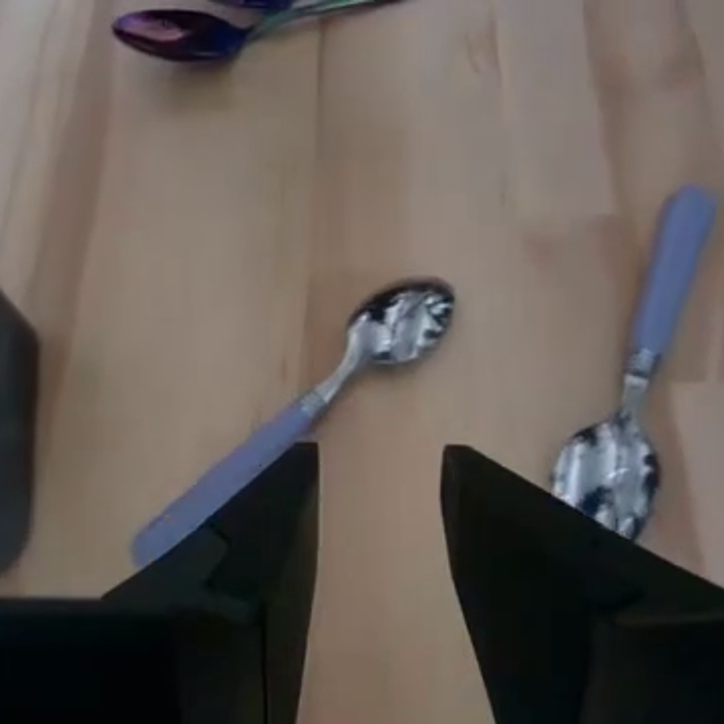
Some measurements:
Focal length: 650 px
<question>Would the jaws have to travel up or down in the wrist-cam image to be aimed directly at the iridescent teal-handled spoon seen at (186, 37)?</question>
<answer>up</answer>
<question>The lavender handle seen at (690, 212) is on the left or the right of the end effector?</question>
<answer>right</answer>
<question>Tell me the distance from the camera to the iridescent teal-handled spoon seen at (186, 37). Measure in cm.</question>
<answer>about 35 cm</answer>
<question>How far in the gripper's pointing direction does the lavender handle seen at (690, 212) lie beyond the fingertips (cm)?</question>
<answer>about 18 cm</answer>
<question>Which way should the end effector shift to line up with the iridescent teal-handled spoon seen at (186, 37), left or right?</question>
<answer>left</answer>
